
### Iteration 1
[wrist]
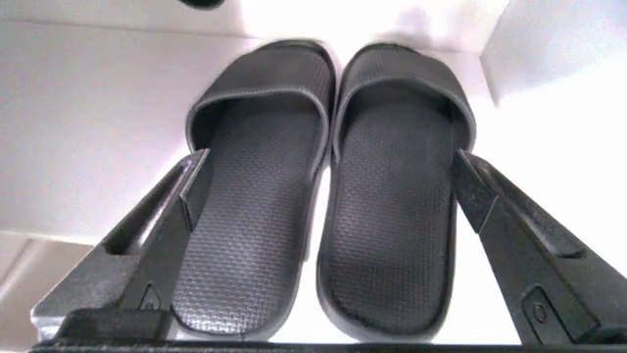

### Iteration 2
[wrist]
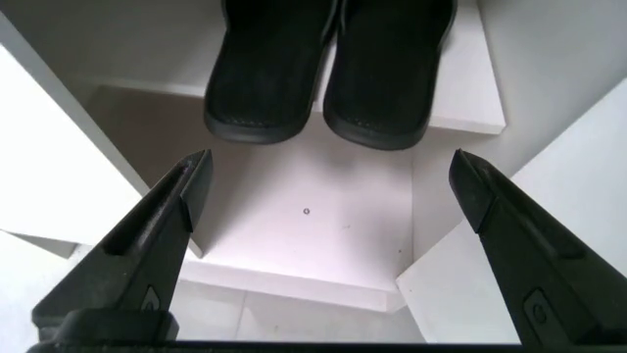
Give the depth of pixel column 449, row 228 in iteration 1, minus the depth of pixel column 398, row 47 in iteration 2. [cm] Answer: -5.2 centimetres.
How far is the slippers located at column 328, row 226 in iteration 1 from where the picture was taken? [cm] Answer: 19.6 centimetres.
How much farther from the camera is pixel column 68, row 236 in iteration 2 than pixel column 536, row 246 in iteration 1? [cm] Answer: 31.5 centimetres.
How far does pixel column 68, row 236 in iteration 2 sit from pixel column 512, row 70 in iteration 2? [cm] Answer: 49.8 centimetres.
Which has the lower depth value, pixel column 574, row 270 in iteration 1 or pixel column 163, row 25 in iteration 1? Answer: Pixel column 574, row 270 in iteration 1.
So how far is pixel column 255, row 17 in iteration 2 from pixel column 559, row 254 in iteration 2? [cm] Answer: 26.1 centimetres.
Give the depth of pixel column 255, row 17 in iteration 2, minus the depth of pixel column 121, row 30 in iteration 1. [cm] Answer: -4.6 centimetres.
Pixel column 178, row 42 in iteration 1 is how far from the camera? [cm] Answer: 29.7 centimetres.
